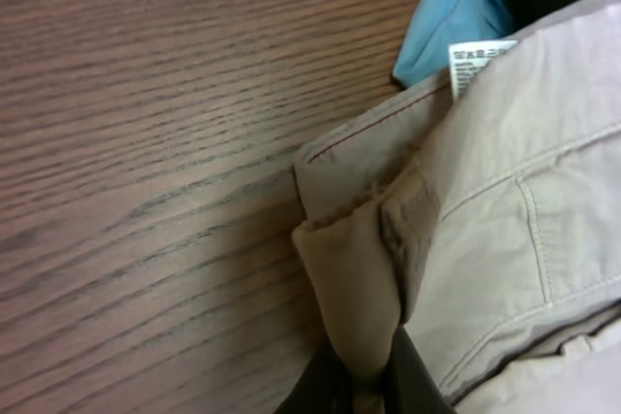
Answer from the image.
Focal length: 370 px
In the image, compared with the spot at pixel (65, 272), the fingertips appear lower.
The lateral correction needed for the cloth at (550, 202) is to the right.
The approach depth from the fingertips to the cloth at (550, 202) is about 0.081 metres.
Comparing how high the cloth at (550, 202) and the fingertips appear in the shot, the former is higher.
